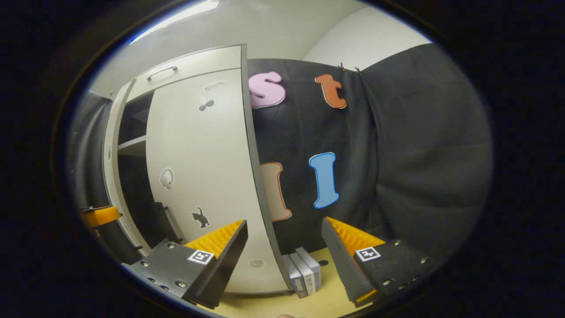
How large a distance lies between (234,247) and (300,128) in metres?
0.598

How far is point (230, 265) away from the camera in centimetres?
7.6

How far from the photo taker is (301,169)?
2.046ft

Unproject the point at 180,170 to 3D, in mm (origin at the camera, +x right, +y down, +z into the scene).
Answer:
(-211, 19, 234)

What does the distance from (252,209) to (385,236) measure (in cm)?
92.3

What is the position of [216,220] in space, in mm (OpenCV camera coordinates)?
(-140, 137, 248)

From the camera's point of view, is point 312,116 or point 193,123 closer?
point 193,123

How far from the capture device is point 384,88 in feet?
1.960

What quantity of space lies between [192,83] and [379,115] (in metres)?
0.923

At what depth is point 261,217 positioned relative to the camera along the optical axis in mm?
271

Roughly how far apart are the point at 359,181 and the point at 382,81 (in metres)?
0.740

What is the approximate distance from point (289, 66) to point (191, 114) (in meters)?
0.694

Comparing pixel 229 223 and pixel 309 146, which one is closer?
pixel 229 223

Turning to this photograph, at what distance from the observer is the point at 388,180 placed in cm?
64.4

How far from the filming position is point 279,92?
0.602 m

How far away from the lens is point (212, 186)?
25.0 centimetres

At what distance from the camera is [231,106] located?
0.266 meters

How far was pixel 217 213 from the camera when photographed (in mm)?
250

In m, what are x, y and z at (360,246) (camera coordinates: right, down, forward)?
(0.058, 0.072, 0.078)

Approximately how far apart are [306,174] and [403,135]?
592mm

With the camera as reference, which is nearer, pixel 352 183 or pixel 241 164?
pixel 241 164
